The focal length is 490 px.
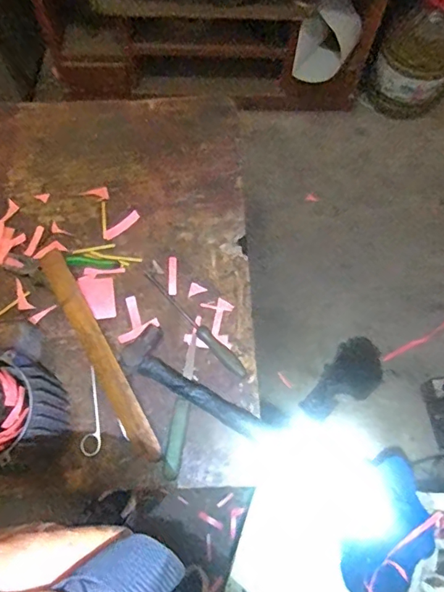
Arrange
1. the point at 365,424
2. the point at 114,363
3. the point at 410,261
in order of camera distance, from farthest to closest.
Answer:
the point at 410,261
the point at 365,424
the point at 114,363

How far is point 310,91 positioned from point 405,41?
0.31 m

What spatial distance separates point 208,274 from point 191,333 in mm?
111

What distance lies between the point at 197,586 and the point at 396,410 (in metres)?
0.69

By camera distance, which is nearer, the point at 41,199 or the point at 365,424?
the point at 41,199

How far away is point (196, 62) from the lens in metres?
1.57

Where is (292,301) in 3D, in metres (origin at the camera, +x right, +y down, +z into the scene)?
(0.211, 0.016, 1.485)

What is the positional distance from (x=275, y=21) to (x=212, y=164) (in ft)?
2.61

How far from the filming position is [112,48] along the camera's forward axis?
1516 mm

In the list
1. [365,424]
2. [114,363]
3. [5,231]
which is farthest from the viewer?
[365,424]

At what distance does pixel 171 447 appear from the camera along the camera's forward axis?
0.75 metres

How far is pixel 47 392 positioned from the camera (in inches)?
26.53

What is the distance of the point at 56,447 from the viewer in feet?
2.49

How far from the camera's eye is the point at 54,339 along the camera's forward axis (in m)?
0.81

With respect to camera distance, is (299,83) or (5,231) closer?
(5,231)

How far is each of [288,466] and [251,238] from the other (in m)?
0.76

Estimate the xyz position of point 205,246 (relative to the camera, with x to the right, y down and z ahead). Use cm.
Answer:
(-3.0, -8.8, 87.5)

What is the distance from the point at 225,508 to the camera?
4.129 ft

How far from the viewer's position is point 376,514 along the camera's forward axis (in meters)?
0.90

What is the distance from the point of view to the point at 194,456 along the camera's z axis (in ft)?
2.48

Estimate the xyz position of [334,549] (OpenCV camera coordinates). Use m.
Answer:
(0.203, 0.458, 0.903)

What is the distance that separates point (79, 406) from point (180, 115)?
0.58 m
